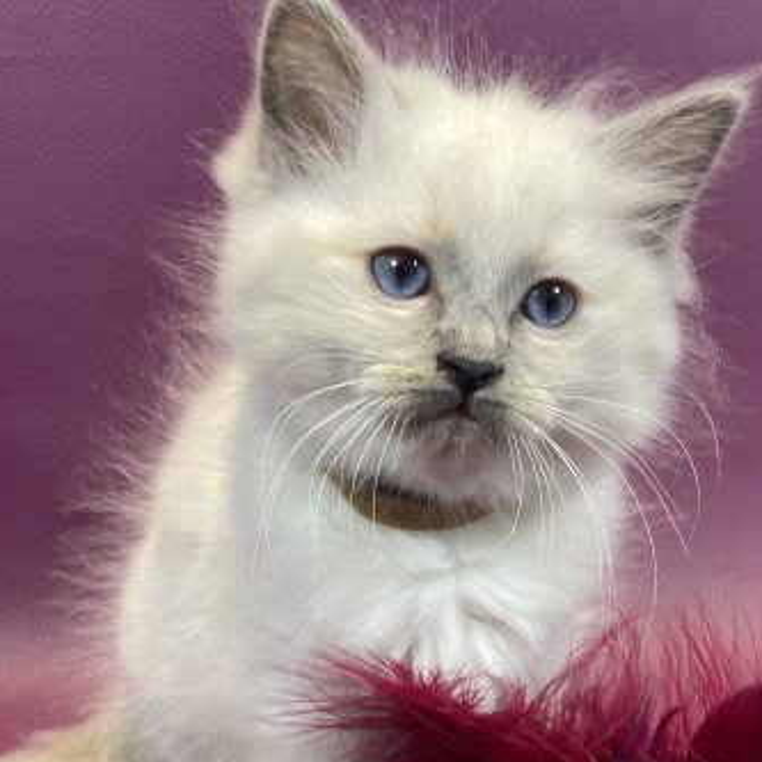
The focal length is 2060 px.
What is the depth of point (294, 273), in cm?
36.7
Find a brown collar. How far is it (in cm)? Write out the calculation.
Location: (406, 506)
Opposite edges: (328, 474), (483, 518)
Size in pixels = √((483 − 328)² + (518 − 474)²) = 161 px
Actual size ≈ 3.0 cm
Depth = focal length × actual size ÷ size in pixels = 2060 × 3.0 ÷ 161 = 38.4 cm
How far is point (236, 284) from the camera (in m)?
0.378
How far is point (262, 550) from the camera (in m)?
0.388
